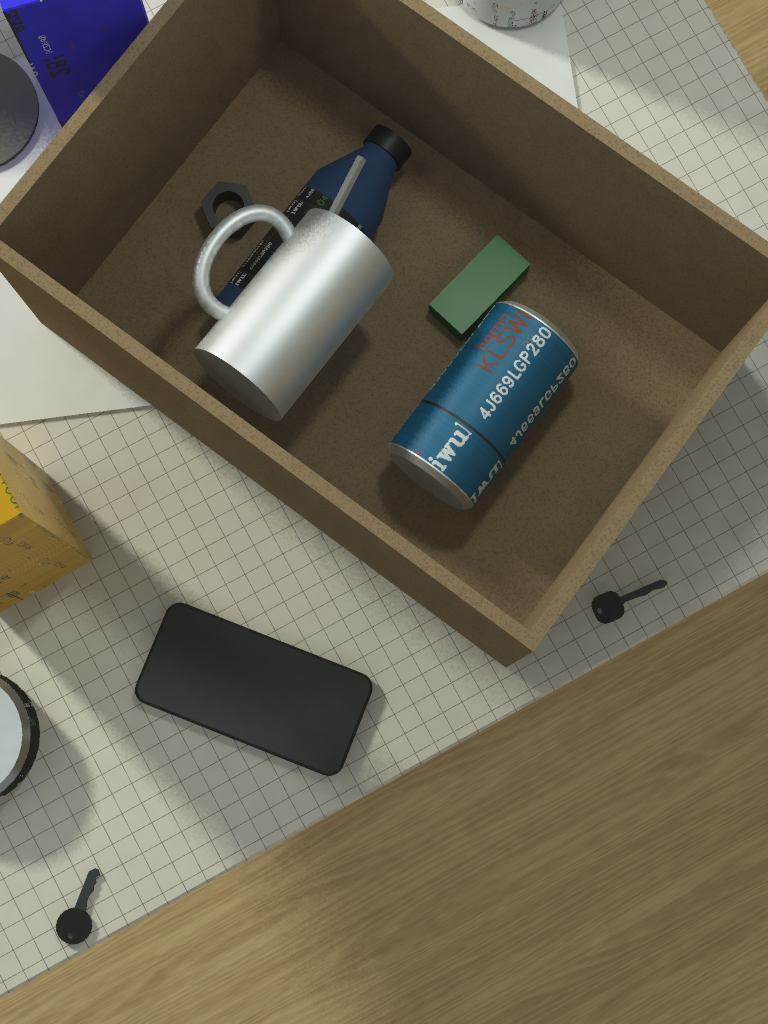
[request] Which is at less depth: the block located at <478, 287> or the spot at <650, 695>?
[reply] the block located at <478, 287>
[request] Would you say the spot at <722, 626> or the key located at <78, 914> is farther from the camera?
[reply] the spot at <722, 626>
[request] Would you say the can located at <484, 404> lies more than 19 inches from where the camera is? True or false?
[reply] true
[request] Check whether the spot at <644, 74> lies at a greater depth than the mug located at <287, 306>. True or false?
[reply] true
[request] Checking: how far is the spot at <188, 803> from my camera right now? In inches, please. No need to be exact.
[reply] 37 inches
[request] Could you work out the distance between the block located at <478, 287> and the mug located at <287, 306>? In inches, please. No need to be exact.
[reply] 6 inches
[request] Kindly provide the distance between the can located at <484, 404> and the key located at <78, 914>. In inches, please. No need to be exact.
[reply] 16 inches
